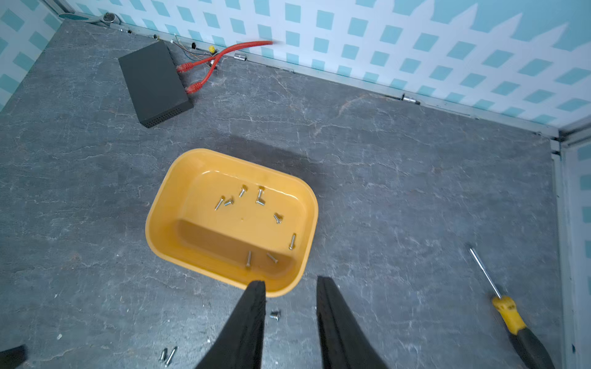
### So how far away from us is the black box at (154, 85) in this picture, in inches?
Looks like 16.4 in.

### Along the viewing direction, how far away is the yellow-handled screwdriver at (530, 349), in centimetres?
It's about 29.8 cm away.

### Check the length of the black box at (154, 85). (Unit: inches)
Around 6.4 in, longest side.

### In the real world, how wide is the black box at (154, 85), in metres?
Probably around 0.101 m.

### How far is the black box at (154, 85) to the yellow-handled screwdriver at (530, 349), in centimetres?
About 74.8 cm apart.

